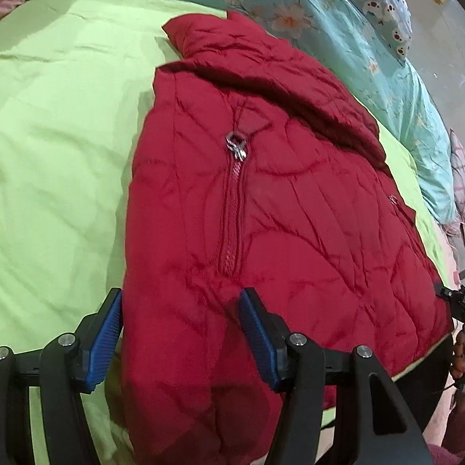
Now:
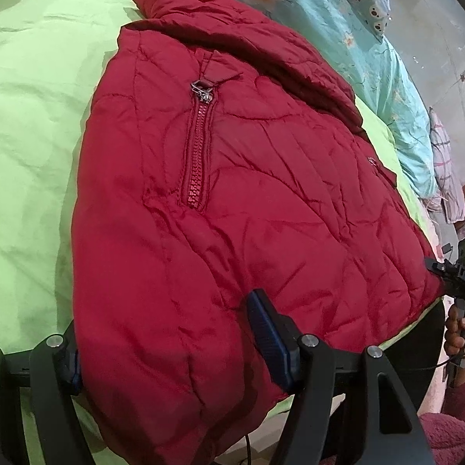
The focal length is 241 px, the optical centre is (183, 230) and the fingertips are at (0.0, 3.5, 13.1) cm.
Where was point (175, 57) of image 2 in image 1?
[210, 107]
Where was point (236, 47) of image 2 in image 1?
[267, 90]
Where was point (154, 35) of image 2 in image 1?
[188, 80]
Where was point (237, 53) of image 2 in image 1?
[268, 94]
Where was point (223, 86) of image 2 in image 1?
[255, 138]
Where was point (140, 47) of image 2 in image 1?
[176, 97]
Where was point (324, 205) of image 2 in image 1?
[343, 259]
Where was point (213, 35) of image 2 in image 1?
[246, 78]
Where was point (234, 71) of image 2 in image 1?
[266, 120]
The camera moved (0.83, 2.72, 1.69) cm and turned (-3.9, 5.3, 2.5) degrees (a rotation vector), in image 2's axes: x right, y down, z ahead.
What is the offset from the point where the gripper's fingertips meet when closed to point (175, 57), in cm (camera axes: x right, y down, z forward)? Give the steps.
Match in image 1: (210, 107)
Lens distortion: too large to triangulate
Estimated depth ~ 17.0 cm
Right of the camera ~ -0.7 cm
Down from the camera ~ -15.2 cm
From the fingertips = (right, down, depth) - fingertips = (-0.7, -15.2, 17.0) - (0.0, 3.5, 13.1) = (-0.7, -18.7, 3.9) cm
Between the fingers? no
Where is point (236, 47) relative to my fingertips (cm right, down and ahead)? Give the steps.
Match in image 1: (267, 90)
Lens distortion: too large to triangulate
Estimated depth ~ 20.8 cm
Right of the camera ~ 6.0 cm
Down from the camera ~ -20.7 cm
From the fingertips = (right, down, depth) - fingertips = (6.0, -20.7, 20.8) - (0.0, 3.5, 13.1) = (6.0, -24.2, 7.7) cm
Between the fingers? no
